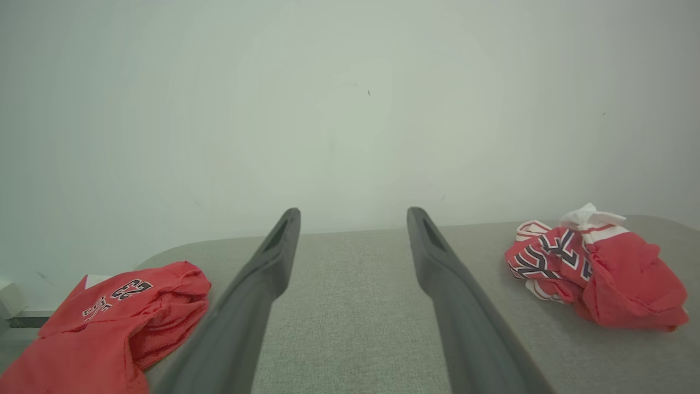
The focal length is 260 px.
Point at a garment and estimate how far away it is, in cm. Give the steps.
Location: (589, 266)
Opposite edges: (583, 317), (622, 227)
Apparent size = √((622 - 583)² + (317 - 227)²) = 98 px
True size ≈ 10.2 cm
Distance = focal length · true size / apparent size = 260 · 10.2 / 98 = 27.1 cm
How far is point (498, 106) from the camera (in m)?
0.593
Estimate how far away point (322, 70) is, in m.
0.547
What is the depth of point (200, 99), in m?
0.549
